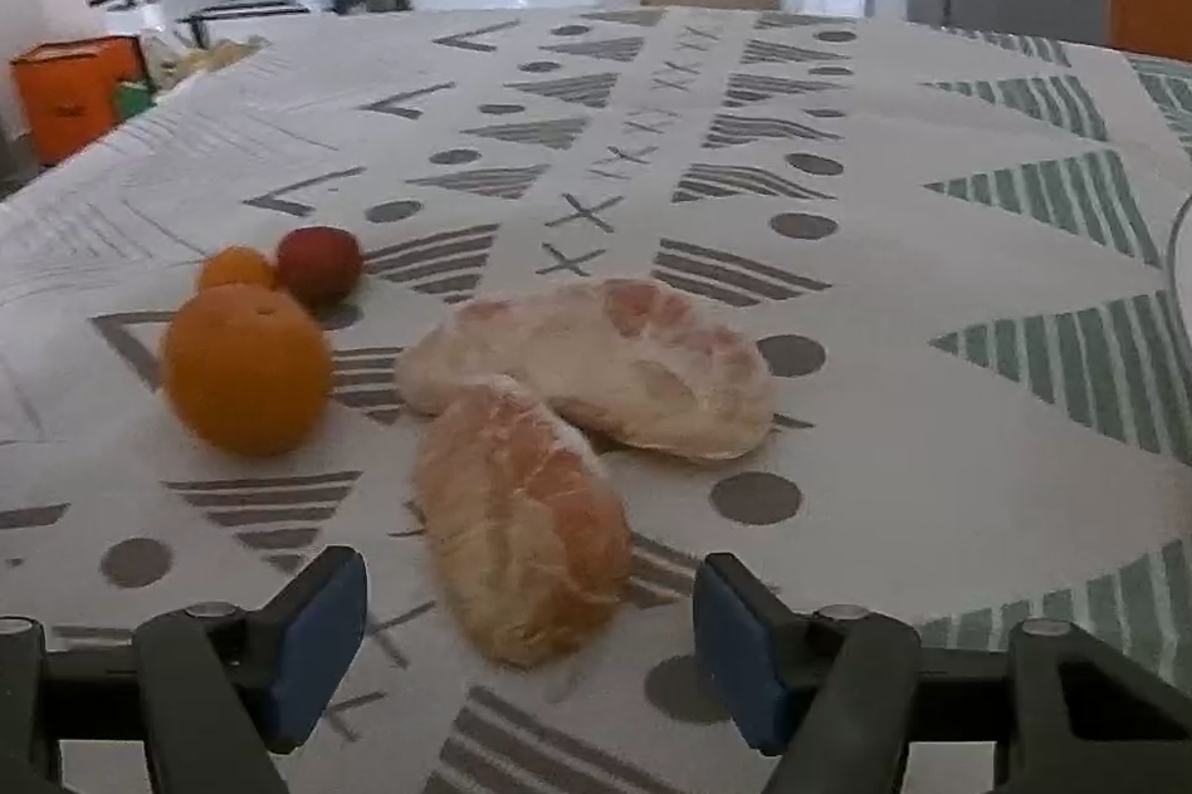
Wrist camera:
Which of the two gets the larger horizontal pixel coordinate, the peeled pomelo segment or the red fruit at 318,264?
=> the peeled pomelo segment
If each half of the frame held a separate inventory, which half's inventory, left or right, would contain the red fruit at 318,264?
=> left
Switching sharp focus from the peeled pomelo segment to the red fruit at 318,264, should the focus distance move nearer or farther?
=> farther
If the red fruit at 318,264 were picked up and set down right beside the peeled pomelo segment, would it have moved mostly away from the camera or toward the camera?
=> toward the camera
If you scatter-plot the objects' pixel coordinates on matplotlib's default y-up axes without inverting them, which of the peeled pomelo segment or the red fruit at 318,264 is plotted lower?
=> the red fruit
